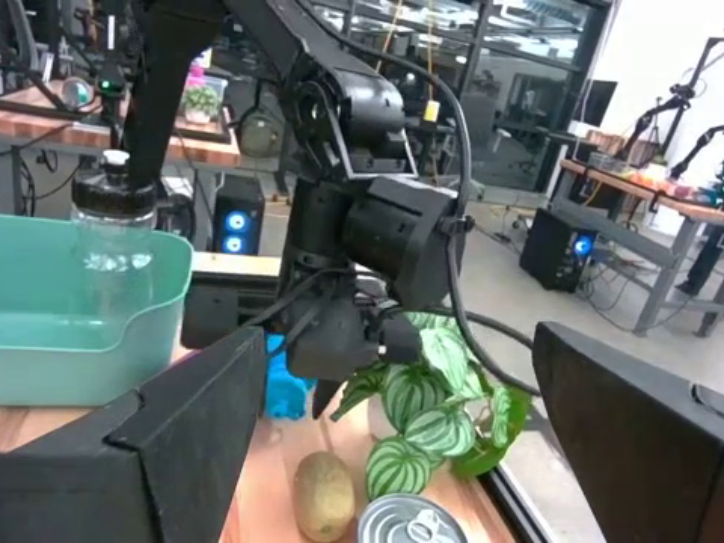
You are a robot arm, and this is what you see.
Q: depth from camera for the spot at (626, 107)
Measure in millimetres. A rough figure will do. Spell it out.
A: Four thousand four hundred fourteen millimetres.
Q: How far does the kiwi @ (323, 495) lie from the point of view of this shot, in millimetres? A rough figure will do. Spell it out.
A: Three hundred seventy-six millimetres.
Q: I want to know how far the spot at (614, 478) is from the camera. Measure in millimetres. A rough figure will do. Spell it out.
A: Seventy-nine millimetres.
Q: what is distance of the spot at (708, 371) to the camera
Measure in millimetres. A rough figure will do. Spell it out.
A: Two thousand six hundred ninety-nine millimetres.
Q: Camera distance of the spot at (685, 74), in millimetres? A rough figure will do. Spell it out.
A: Four thousand four millimetres.
